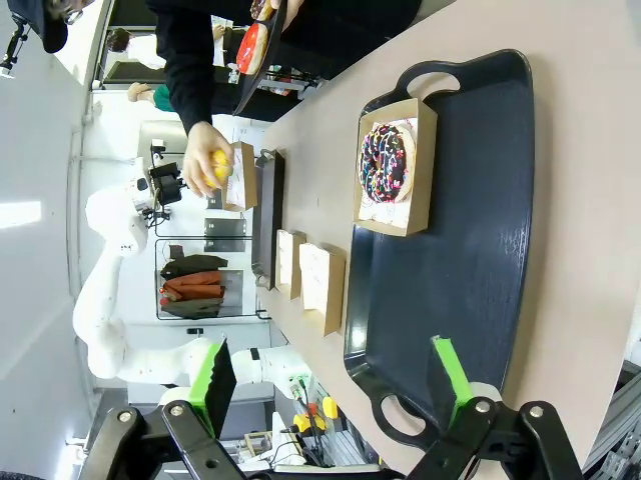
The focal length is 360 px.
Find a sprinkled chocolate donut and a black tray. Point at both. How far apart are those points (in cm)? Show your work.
Sprinkled chocolate donut: at (386, 149), depth ≈ 38.7 cm
Black tray: at (446, 280), depth ≈ 35.7 cm
Offset across the image ≈ 15.3 cm
Depth offset = 38.7 - 35.7 = 3.0 cm
Total distance = √(offset across the image² + depth offset²) = √(15.3² + 3.0²) = 15.6 cm
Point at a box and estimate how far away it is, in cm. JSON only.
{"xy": [408, 214], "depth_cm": 37.0}
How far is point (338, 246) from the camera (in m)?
0.623
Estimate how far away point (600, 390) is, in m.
0.190
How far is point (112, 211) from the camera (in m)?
0.684
